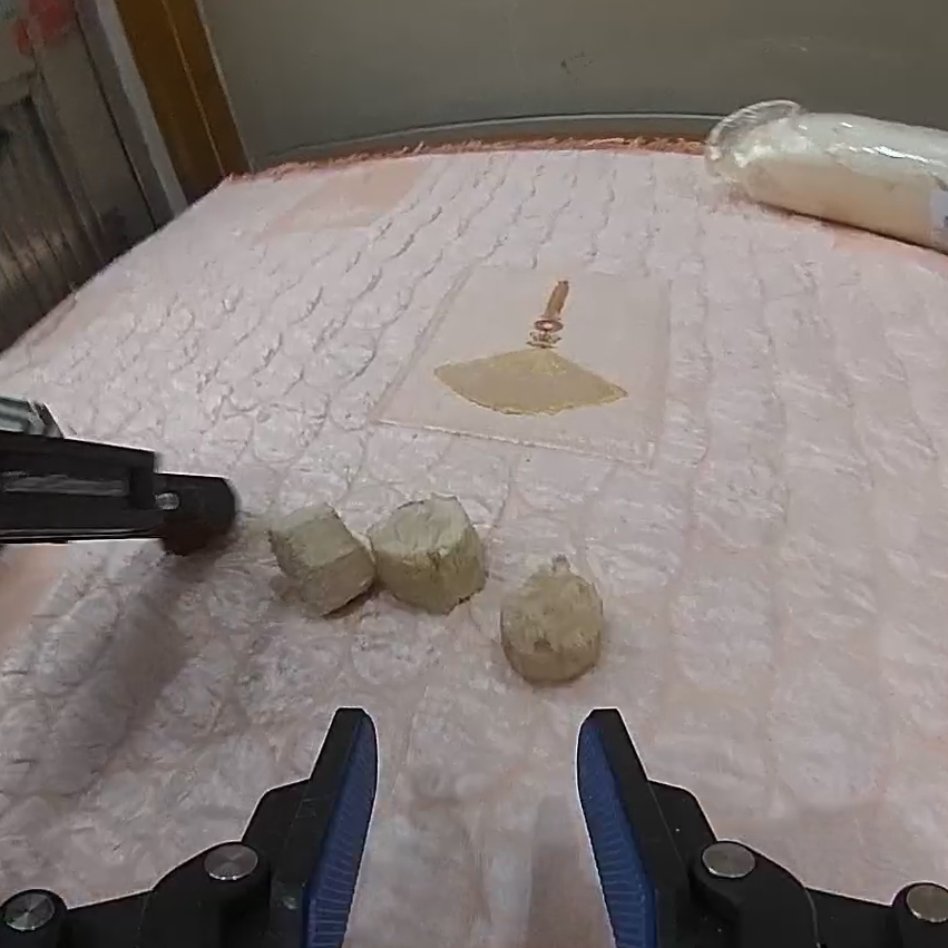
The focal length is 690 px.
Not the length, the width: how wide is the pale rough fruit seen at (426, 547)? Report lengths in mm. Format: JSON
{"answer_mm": 30}
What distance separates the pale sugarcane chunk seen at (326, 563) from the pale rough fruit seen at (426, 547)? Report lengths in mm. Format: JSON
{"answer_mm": 27}
